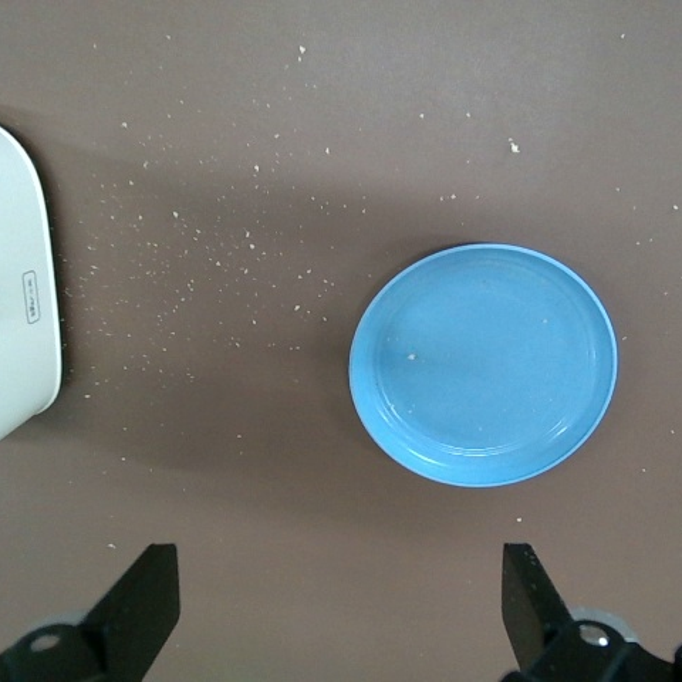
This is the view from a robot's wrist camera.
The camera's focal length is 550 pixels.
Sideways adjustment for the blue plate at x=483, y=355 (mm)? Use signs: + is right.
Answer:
92
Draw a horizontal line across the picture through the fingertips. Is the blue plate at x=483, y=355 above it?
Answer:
Yes.
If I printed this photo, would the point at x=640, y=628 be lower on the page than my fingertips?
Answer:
Yes.
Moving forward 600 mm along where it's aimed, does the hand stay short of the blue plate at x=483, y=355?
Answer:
No.
